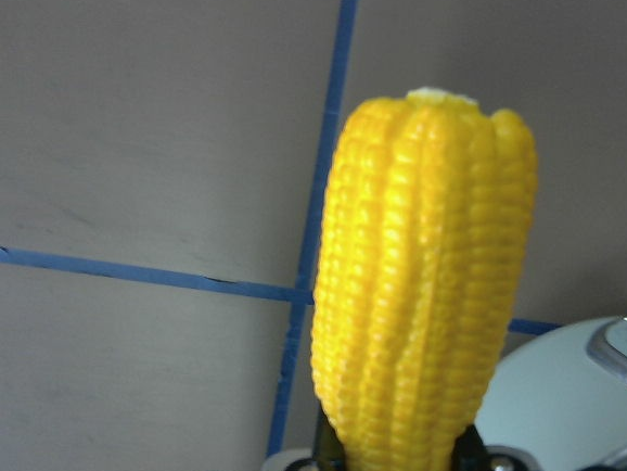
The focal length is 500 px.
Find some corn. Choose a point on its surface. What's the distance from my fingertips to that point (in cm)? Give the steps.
Where the fingertips would meet: at (388, 426), depth ≈ 16.0 cm
Corn: at (430, 194), depth ≈ 11.2 cm
Ahead = object depth - fingertip depth = 11.2 - 16.0 = -4.8 cm
Right of the fingertips ≈ 0.6 cm
Down from the fingertips ≈ -6.9 cm
Straight-line distance = √(ahead² + right² + down²) = √((-4.8)² + 0.6² + (-6.9)²) = 8.4 cm
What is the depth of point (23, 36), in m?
0.295
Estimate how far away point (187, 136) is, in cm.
31.2
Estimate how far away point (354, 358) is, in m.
0.124
